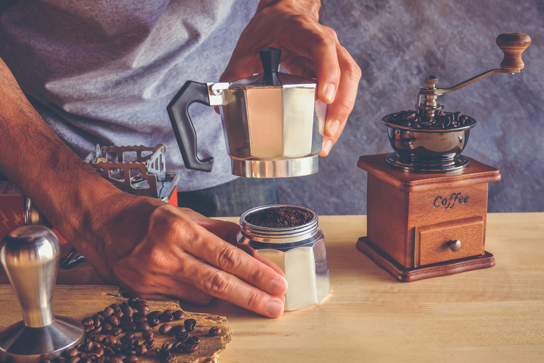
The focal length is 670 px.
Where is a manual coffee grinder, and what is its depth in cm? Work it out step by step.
Location: (432, 187)
Endpoints: (404, 281), (500, 35)
Size in the image = sqrt((500 - 404)^2 + (281 - 35)^2) = 264 px
True size ≈ 24.0 cm
Depth = focal length * true size / size in the image = 670 * 24.0 / 264 = 60.9 cm
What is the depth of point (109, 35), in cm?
72.5
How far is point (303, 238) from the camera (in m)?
0.549
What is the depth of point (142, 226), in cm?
56.1
